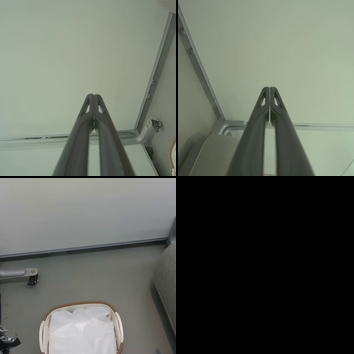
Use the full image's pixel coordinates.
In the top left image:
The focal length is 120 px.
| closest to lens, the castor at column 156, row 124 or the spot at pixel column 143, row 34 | the spot at pixel column 143, row 34 |
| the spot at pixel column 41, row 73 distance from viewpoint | 0.65 m |
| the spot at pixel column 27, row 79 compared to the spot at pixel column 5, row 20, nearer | the spot at pixel column 5, row 20 |
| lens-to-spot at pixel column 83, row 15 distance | 0.53 m |
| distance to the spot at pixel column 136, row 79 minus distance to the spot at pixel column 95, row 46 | 0.11 m |
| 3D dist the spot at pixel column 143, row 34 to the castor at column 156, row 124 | 0.52 m |
